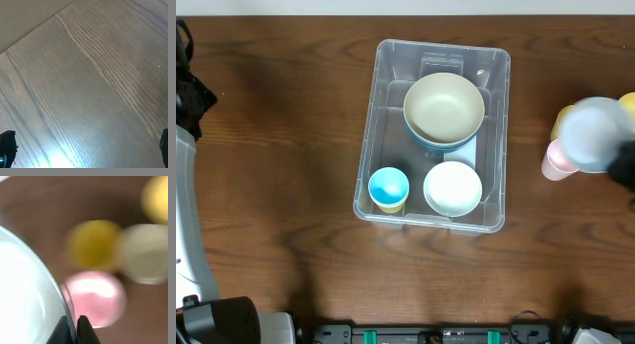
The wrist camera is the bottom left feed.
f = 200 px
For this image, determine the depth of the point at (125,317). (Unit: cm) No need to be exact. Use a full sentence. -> The point at (125,317) sits 32 centimetres from the camera.
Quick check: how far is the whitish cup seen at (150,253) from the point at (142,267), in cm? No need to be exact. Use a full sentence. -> The segment joining the whitish cup seen at (150,253) and the point at (142,267) has a length of 2 centimetres.
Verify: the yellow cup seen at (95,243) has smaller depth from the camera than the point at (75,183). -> Yep.
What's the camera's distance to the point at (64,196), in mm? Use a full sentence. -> In this image, the depth of the point at (64,196) is roughly 440 millimetres.
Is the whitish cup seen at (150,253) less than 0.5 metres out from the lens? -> Yep.
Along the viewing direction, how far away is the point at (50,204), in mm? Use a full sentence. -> The range from the camera to the point at (50,204) is 445 millimetres.
